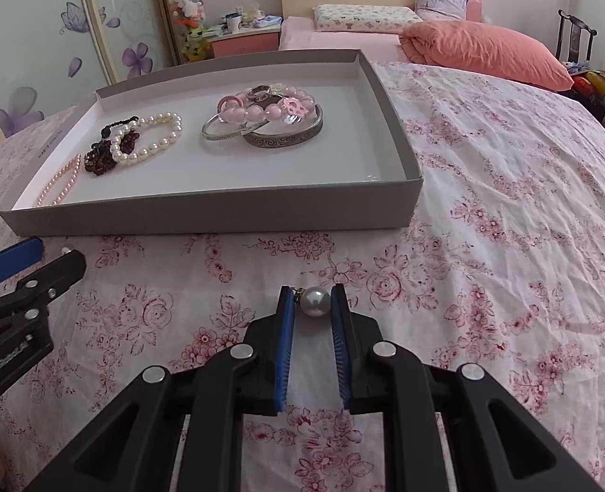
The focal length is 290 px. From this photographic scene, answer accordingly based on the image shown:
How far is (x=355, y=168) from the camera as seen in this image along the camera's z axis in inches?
6.97

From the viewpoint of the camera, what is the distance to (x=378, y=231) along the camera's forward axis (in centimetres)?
14.9

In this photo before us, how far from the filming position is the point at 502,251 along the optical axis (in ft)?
0.44

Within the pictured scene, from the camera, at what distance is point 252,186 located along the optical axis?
0.17 meters

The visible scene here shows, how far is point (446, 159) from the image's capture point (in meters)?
0.18

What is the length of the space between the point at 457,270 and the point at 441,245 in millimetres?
17

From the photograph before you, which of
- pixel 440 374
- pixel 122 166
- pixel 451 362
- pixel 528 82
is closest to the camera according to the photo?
pixel 440 374

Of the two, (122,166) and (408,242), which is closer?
(408,242)

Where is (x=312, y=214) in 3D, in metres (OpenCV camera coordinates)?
(0.005, -0.015, 0.137)

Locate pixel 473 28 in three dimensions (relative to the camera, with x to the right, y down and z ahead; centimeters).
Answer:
(66.1, -82.6, 73.5)

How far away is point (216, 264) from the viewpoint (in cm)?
14.5

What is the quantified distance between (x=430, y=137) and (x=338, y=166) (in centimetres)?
8.4

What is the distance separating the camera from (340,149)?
7.45 inches

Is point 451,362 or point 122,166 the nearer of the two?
point 451,362

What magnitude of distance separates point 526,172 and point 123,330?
28.9 cm

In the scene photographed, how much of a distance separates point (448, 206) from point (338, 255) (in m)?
0.07

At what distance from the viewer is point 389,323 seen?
0.12m

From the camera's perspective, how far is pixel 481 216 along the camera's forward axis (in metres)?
0.15

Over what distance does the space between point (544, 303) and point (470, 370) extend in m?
0.10

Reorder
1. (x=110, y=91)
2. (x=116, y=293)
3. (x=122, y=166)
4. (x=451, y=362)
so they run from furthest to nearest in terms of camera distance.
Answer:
(x=110, y=91)
(x=122, y=166)
(x=116, y=293)
(x=451, y=362)

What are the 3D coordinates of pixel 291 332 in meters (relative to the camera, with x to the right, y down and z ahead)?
(-0.004, 0.029, 0.094)

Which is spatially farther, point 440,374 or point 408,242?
point 408,242

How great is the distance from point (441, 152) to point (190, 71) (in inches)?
10.40
